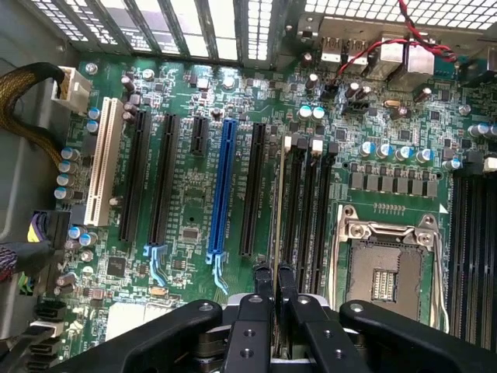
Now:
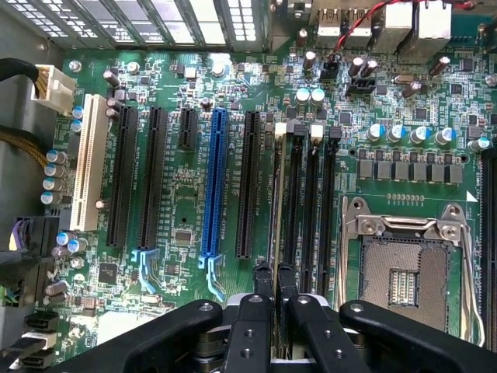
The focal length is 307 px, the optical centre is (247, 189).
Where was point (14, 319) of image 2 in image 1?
[24, 308]
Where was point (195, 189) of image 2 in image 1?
[203, 192]
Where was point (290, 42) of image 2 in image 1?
[295, 62]
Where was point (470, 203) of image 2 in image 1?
[442, 214]
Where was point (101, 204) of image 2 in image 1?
[115, 202]
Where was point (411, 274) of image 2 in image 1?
[391, 274]
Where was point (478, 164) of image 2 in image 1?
[450, 181]
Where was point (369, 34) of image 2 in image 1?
[365, 63]
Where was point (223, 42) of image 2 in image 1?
[235, 58]
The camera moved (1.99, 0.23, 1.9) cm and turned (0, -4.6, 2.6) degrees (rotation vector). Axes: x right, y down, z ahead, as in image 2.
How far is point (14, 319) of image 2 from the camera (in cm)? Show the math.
Same point in image 1: (24, 308)
Lens distortion: small
Corrected for the turn = (24, 308) rotated by (0, 4.6, -2.6) degrees = (65, 311)
Shift in x = 65 - 14 = 51 px
Pixels from centre = 65 - 247 = -182 px
Depth = (focal length * move right - pixels from centre * move ahead) / shift = (307 * 1.99 - (-182) * 1.9) / 51 = (610.93 - (-345.8)) / 51 = 956.73 / 51 = 18.8 cm
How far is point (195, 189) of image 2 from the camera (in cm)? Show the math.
Same point in image 1: (203, 192)
Lens distortion: small
Corrected for the turn = (203, 192) rotated by (0, 4.6, -2.6) degrees = (228, 193)
Shift in x = 228 - 195 = 33 px
Pixels from centre = 228 - 247 = -19 px
Depth = (focal length * move right - pixels from centre * move ahead) / shift = (307 * 1.99 - (-19) * 1.9) / 33 = (610.93 - (-36.1)) / 33 = 647.03 / 33 = 19.6 cm
